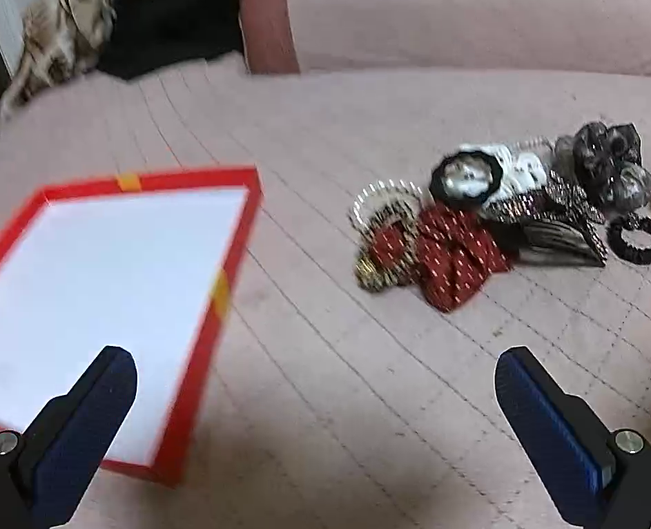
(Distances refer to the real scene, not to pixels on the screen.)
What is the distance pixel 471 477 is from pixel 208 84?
0.64 m

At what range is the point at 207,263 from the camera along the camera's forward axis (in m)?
0.34

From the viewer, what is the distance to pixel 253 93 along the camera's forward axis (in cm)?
58.8

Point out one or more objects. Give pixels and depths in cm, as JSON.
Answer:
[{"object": "red-rimmed tray", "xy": [210, 289], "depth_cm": 29.5}, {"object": "bed", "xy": [320, 456], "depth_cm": 22.6}]

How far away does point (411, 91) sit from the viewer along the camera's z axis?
1.738 feet

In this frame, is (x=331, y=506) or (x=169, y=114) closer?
(x=331, y=506)

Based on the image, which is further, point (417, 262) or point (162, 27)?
point (162, 27)

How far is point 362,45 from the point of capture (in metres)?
0.61

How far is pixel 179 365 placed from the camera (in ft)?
0.90

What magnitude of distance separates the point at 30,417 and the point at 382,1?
0.68 m

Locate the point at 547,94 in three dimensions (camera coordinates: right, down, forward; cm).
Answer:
(30.6, -22.6, 49.0)

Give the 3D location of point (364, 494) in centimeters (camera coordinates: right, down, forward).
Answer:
(2.1, 12.6, 20.8)

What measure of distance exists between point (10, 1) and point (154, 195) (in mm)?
1068

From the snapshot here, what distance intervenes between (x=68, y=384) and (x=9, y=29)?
118.9cm

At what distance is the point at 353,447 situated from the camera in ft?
0.75

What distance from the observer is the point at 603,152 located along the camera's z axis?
33.0cm

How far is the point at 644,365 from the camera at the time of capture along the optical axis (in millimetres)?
227

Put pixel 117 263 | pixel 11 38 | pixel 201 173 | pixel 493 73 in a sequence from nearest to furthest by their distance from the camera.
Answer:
pixel 117 263 < pixel 201 173 < pixel 493 73 < pixel 11 38
